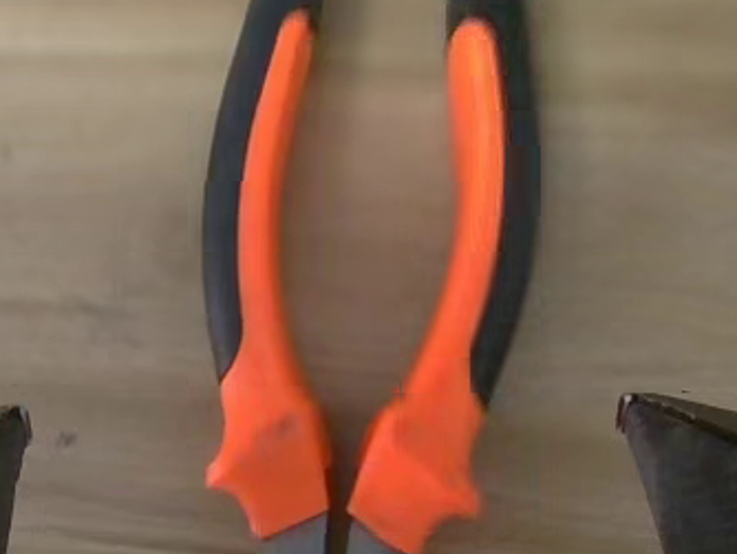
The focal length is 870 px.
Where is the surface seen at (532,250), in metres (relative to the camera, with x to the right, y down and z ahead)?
(0.025, -0.004, 0.138)

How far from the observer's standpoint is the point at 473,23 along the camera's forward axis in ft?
0.454

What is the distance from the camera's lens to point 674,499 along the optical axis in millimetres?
97

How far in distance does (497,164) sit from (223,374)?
5.2cm

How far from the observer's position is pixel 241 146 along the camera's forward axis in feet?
0.454

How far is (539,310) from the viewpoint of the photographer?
0.479ft

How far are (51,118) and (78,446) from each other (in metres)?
0.058

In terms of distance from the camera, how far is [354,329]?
0.146m

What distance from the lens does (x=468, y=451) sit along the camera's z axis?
13.2cm

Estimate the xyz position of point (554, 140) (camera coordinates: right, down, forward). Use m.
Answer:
(0.029, -0.022, 0.148)

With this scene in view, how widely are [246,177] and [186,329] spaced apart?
3.0 centimetres

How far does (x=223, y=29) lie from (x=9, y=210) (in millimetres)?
49

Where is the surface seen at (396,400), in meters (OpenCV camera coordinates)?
(0.004, 0.019, 0.132)

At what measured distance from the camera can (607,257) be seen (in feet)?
0.479

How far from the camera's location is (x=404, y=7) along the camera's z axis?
0.151 m

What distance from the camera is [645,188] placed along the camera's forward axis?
0.147 meters

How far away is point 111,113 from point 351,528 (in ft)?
0.268

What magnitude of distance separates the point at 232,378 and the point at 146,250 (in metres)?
0.031
